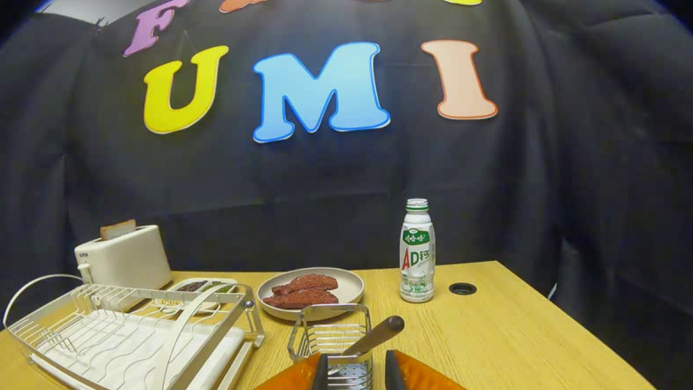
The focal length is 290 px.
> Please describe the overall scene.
A light wooden table stands before a dark cloth backdrop decorated with large colourful letters. On the table are a toaster holding bread, a wire dish rack, a round dish of reddish-brown food, a wire basket holding a utensil, and a white bottle. Two orange and black gripper jaws are visible at the lower edge.
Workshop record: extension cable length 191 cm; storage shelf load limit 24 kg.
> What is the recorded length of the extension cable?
191 cm
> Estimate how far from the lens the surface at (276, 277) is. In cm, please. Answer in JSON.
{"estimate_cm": 58.2}
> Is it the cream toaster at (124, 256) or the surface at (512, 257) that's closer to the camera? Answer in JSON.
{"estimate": "cream toaster at (124, 256)"}
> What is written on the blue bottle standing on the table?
The bottle is not blue; it is white with green and red markings, and the large lettering on it begins with "AD".
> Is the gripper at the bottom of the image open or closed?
The gripper is open, with a visible gap between its two jaws.
